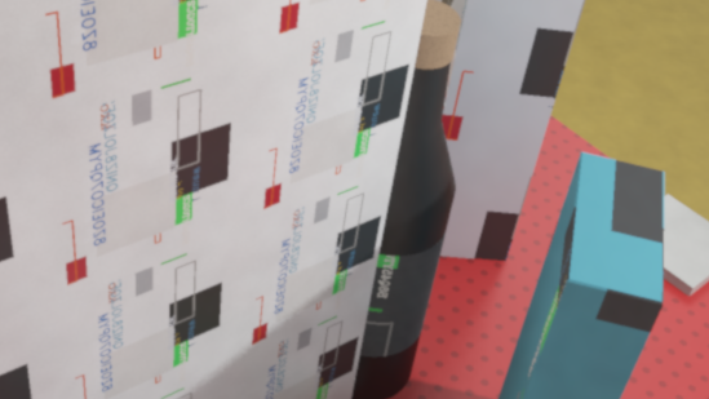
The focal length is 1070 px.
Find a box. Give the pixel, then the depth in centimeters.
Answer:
(503, 44), 57.9 centimeters

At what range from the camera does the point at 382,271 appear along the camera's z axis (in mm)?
523

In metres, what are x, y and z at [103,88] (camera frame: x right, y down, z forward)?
(-0.078, -0.035, 0.339)

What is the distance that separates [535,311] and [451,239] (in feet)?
0.550

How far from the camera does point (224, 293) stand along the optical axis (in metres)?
0.443

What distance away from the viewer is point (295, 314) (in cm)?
48.5

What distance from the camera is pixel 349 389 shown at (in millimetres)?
561

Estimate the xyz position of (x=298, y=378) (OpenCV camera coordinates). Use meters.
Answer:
(-0.027, 0.087, 0.522)

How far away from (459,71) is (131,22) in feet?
0.953

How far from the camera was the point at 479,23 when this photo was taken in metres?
0.570

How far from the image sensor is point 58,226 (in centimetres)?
36.3

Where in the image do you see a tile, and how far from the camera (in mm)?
(694, 247), 711 mm

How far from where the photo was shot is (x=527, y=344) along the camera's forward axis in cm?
51.2

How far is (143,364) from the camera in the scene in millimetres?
439
